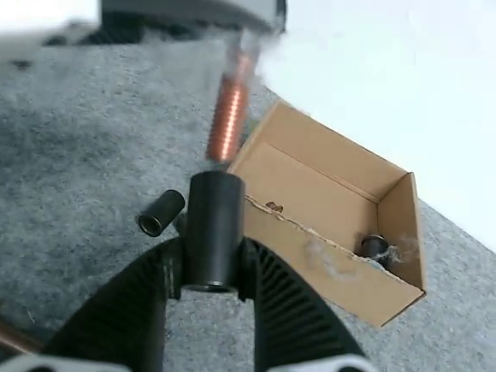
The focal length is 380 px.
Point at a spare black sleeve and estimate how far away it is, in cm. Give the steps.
Location: (161, 213)
Endpoints: (143, 231), (179, 193)
Span in pixels = sqrt((179 - 143)**2 + (231 - 193)**2) = 52 px
True span ~ 3.7 cm
Depth = focal length * true span / span in pixels = 380 * 3.7 / 52 = 27.0 cm
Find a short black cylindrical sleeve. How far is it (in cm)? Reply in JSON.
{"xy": [215, 227], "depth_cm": 12.6}
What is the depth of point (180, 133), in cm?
35.4
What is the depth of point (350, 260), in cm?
24.9
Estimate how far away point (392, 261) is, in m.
0.30
